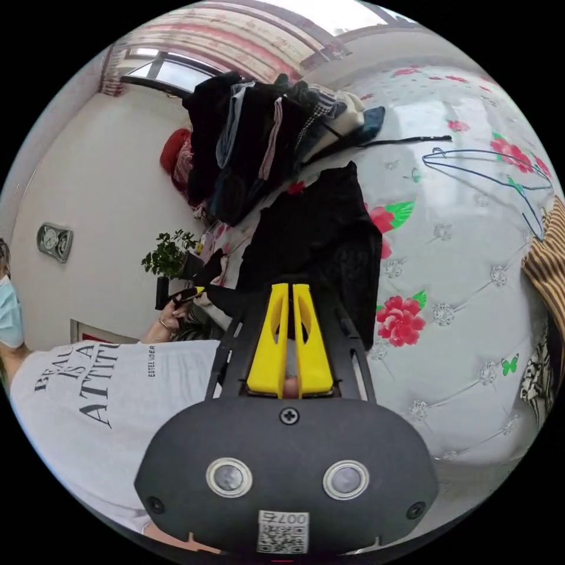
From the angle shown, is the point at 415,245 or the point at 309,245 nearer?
the point at 415,245

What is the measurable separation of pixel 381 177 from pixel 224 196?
2.266ft

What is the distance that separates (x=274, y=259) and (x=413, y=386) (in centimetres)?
46.8

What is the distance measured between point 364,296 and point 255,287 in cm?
35.4

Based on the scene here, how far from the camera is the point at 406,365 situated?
0.630 feet

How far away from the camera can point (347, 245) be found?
33.2 centimetres

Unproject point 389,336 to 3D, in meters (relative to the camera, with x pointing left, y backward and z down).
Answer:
(-0.173, -0.227, 0.078)

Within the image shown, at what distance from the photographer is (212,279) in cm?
80.9

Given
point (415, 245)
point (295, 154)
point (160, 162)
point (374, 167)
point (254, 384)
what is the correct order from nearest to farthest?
1. point (254, 384)
2. point (415, 245)
3. point (374, 167)
4. point (295, 154)
5. point (160, 162)

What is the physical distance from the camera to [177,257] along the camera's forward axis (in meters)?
1.056

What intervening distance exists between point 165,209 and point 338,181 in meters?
1.669

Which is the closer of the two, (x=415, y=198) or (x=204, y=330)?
(x=415, y=198)

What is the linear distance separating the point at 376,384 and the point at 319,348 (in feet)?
0.765

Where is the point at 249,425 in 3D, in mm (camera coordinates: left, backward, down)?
(10, -42, 44)

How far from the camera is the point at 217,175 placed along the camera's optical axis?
62.7 cm

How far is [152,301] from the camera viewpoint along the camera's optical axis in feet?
4.273

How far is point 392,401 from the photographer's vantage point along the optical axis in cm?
18.5

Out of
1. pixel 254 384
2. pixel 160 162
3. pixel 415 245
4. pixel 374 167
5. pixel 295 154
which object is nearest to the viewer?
pixel 254 384

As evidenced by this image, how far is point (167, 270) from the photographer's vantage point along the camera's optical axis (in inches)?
38.87

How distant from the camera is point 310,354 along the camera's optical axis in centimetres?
7.0

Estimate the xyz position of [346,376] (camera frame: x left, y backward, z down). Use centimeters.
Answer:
(-2.7, -6.0, 3.7)

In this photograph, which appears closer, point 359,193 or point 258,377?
point 258,377

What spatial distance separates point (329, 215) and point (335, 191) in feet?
0.270
